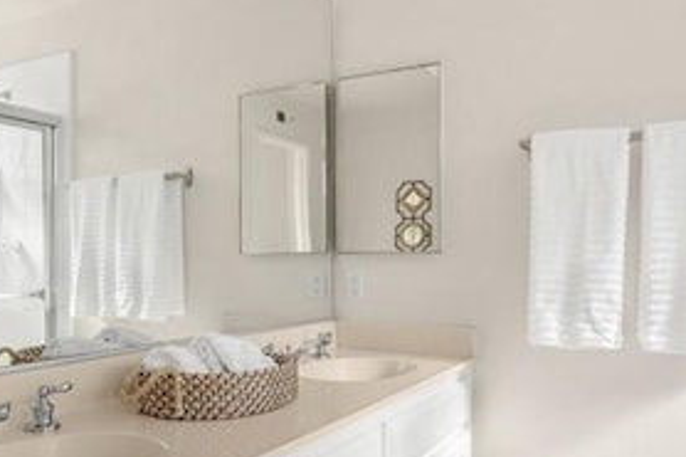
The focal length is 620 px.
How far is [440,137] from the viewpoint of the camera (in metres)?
2.19

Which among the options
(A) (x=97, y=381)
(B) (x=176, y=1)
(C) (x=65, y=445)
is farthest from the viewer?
(B) (x=176, y=1)

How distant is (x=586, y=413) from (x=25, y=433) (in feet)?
5.23

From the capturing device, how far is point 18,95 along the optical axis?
1.27m

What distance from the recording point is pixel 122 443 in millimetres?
1108

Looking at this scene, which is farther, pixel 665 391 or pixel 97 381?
pixel 665 391

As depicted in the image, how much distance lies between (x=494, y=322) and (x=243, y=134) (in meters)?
1.02

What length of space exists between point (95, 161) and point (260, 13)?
0.88 m

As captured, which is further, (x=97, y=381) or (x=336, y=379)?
(x=336, y=379)

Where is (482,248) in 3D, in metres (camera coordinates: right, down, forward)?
(0.46, 0.08, 2.11)

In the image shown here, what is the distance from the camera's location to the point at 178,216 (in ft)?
5.47

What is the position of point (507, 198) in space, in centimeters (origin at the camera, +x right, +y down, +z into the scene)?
(54, -9, 209)

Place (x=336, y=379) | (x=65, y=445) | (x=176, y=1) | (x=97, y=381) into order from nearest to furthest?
(x=65, y=445) < (x=97, y=381) < (x=176, y=1) < (x=336, y=379)

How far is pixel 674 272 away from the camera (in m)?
1.74

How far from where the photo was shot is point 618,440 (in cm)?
188

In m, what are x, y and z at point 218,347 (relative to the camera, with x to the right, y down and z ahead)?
(-0.29, 0.28, 1.38)

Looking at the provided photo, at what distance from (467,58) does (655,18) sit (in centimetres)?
56

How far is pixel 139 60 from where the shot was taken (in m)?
1.57

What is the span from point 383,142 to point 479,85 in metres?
0.38

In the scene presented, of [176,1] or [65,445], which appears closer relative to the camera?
[65,445]

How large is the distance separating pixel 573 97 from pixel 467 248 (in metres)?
0.57

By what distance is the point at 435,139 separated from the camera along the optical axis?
220 centimetres

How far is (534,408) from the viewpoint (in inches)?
78.4
